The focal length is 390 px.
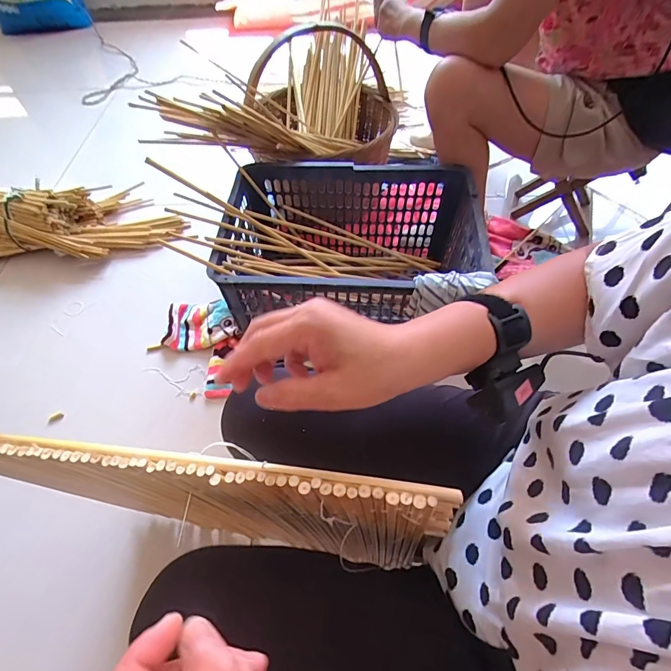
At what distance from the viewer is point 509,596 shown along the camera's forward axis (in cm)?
29.2

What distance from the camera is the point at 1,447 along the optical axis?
0.305m

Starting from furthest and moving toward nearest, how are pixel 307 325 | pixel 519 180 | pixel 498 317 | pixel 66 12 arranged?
1. pixel 66 12
2. pixel 519 180
3. pixel 498 317
4. pixel 307 325

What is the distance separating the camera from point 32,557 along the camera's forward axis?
2.529 ft

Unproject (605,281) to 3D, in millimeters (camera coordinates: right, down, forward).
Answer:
(209, -42, 298)

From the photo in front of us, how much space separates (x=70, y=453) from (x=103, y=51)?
86.44 inches

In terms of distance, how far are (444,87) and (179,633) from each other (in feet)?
2.591

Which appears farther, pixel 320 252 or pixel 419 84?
pixel 419 84

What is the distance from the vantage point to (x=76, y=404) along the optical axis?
83.1 cm

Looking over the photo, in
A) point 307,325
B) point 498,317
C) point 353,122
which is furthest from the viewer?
point 353,122

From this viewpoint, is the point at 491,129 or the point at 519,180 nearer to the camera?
the point at 491,129

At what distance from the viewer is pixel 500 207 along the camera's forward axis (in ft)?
3.807

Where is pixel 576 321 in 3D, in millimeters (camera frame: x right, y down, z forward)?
(200, -12, 320)

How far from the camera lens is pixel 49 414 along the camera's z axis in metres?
0.815

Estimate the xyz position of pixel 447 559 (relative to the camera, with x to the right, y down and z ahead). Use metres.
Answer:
(0.105, 0.210, 0.361)

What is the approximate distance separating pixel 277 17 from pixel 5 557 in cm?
182.5

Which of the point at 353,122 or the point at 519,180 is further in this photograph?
the point at 519,180

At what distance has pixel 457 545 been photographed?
360mm

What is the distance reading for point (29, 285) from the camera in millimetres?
1013

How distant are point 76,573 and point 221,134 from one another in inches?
36.86

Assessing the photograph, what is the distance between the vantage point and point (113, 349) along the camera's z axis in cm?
90.1

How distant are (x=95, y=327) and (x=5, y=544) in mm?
469

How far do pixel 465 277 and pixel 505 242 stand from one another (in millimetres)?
482
